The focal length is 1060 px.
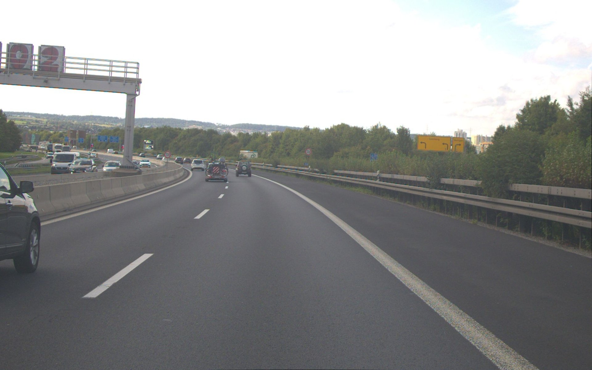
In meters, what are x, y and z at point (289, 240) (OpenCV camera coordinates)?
(-0.10, 1.20, 21.40)

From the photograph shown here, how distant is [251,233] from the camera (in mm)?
23412

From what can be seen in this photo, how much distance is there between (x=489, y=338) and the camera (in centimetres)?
945

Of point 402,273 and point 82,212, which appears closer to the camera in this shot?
point 402,273

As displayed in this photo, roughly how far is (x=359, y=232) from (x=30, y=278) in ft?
36.8

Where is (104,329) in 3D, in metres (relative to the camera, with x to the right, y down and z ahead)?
(-1.75, 1.36, 9.77)

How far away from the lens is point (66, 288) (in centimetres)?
1309

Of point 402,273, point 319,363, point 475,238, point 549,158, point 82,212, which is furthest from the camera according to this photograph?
point 82,212

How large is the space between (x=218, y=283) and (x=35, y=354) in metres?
5.35

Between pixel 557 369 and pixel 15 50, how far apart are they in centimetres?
5986

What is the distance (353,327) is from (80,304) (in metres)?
3.20

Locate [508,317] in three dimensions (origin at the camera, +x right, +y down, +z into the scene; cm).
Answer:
(222, 139, 1089)

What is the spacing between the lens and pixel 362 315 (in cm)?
1079

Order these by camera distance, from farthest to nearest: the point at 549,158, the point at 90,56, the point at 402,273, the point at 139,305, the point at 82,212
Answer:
1. the point at 90,56
2. the point at 82,212
3. the point at 549,158
4. the point at 402,273
5. the point at 139,305

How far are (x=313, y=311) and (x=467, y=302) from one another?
6.29 ft

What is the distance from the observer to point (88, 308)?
11276 millimetres

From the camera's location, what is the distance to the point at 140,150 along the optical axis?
210 ft

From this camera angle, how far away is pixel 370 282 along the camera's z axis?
14.1 m

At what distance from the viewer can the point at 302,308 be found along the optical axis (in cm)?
1145

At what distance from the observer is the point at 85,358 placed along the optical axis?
8410 mm

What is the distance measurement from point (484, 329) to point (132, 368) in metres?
3.72

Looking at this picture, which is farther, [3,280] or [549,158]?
[549,158]

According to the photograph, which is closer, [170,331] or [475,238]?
[170,331]
